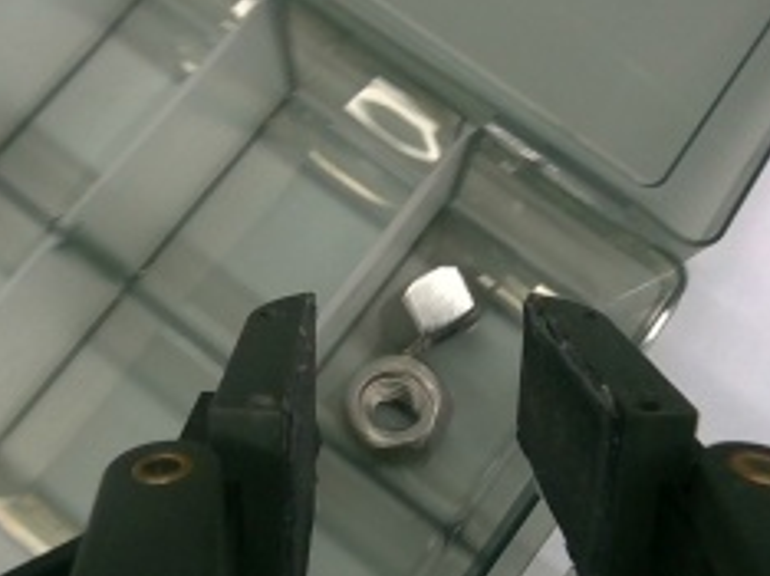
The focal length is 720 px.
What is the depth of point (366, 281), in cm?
16.0
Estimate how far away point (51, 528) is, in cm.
15.8
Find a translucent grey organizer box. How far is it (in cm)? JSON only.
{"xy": [54, 133], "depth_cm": 17.7}
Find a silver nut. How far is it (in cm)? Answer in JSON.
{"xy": [399, 406], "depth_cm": 16.2}
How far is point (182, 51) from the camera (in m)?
0.18
